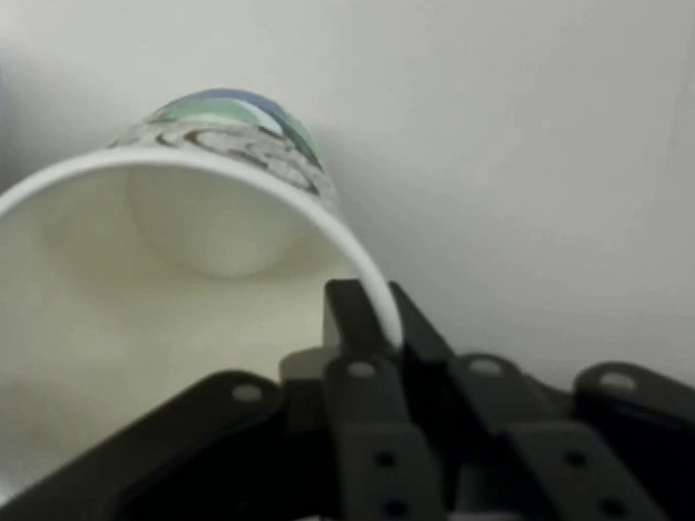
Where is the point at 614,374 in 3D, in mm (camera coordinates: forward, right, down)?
(129, 39, 17)

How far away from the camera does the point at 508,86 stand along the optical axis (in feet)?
0.884

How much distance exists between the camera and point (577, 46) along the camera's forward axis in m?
0.265

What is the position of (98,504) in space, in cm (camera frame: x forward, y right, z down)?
(9.3, -2.9, 2.9)

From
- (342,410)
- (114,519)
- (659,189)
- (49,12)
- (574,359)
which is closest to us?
(114,519)

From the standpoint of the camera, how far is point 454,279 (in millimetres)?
302

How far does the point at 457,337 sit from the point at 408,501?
0.223m

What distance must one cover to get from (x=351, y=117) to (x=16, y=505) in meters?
0.198

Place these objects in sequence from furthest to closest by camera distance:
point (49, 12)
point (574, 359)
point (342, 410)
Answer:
point (574, 359), point (49, 12), point (342, 410)

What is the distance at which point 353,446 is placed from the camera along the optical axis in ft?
0.333

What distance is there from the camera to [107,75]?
0.260 metres

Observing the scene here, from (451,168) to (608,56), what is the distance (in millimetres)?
58

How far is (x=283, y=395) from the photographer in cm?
12.3

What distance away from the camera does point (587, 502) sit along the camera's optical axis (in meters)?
0.095

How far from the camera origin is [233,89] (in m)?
0.264

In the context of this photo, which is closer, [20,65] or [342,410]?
[342,410]

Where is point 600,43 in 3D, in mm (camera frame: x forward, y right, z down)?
(265, 77, -67)

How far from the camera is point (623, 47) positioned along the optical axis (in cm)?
26.5

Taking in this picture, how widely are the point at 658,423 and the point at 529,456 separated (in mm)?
27

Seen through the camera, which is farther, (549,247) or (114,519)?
(549,247)

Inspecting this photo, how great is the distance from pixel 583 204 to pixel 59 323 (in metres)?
0.180

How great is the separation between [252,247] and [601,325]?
134 mm
